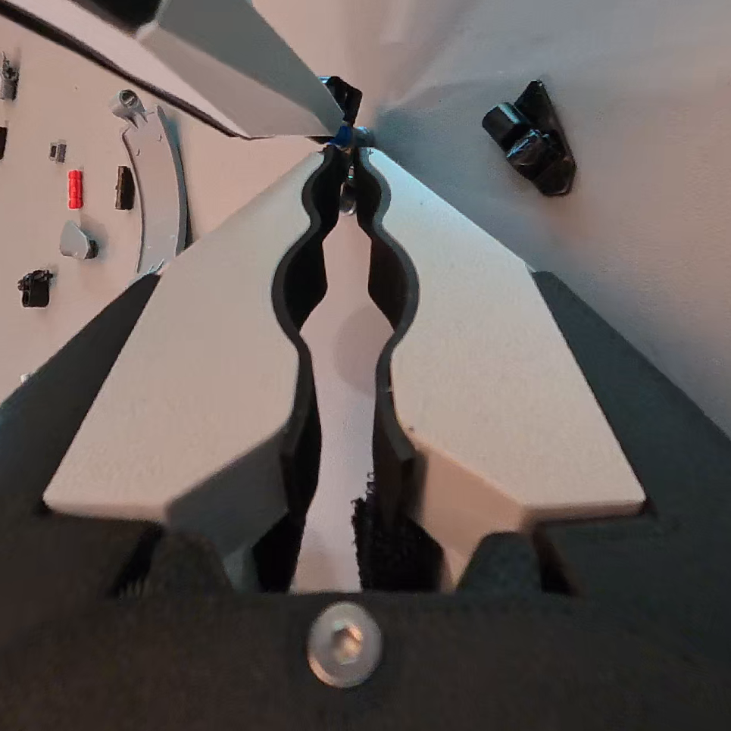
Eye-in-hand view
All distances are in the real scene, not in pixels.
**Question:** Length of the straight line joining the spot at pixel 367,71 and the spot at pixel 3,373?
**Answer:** 23.4 centimetres

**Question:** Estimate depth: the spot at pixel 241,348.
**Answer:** 8.3 centimetres

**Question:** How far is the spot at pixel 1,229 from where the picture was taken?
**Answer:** 28.1 centimetres

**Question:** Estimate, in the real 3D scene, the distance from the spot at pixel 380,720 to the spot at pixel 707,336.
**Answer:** 8.7 centimetres

